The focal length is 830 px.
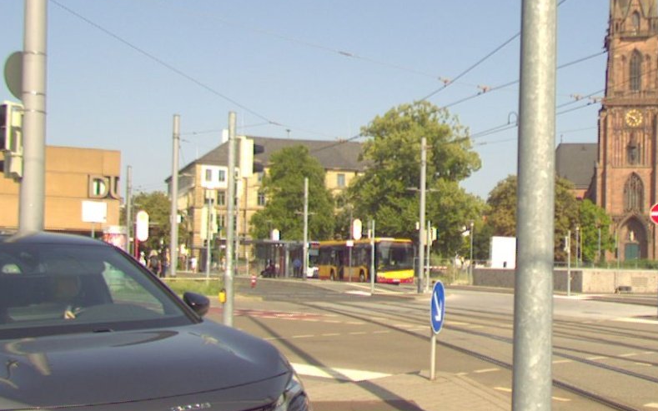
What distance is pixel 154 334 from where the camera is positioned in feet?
13.8

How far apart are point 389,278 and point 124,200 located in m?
17.7

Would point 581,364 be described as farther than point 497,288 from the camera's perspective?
No

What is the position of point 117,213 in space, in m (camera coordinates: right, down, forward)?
(-12.50, 0.52, 50.87)

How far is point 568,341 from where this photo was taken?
54.0 feet

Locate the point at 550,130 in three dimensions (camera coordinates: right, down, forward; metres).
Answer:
(1.29, -0.42, 4.78)

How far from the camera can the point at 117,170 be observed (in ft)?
167

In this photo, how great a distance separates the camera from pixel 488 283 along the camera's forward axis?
57300mm

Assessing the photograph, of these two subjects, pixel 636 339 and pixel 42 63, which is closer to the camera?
pixel 42 63

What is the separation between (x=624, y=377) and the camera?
10.7 meters

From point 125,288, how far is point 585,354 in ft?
35.2

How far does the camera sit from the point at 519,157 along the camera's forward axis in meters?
4.87

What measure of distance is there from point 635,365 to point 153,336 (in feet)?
32.2

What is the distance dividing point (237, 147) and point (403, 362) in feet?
13.1

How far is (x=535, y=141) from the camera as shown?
15.9 ft

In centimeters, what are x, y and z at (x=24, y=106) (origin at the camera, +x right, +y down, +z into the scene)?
(-362, -114, 1040)

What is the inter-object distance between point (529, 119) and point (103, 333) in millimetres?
2626

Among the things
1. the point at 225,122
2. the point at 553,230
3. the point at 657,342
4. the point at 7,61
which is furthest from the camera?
the point at 657,342

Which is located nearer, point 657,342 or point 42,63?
point 42,63

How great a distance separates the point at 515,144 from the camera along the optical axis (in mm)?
4862

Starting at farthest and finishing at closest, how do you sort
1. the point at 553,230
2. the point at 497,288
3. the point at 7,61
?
the point at 497,288 > the point at 7,61 > the point at 553,230

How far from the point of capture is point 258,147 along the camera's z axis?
12355mm

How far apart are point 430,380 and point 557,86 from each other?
5.35 metres
